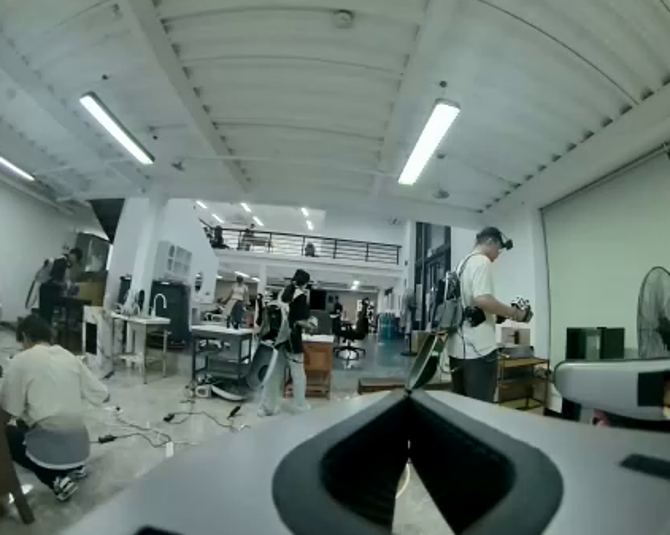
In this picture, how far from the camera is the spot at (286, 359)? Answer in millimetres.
About 2202 millimetres.
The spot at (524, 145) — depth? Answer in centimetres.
About 173.9 centimetres.
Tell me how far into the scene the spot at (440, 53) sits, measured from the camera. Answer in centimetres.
About 118.6 centimetres.
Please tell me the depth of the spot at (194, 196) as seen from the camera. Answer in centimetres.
About 352.3 centimetres.
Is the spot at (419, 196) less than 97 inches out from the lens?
No.
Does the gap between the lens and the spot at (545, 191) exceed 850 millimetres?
Yes.
